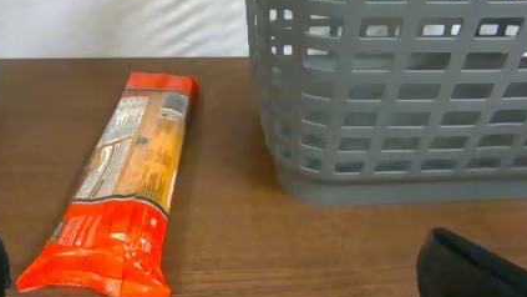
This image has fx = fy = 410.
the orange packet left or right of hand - left
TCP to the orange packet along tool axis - 5.0 inches
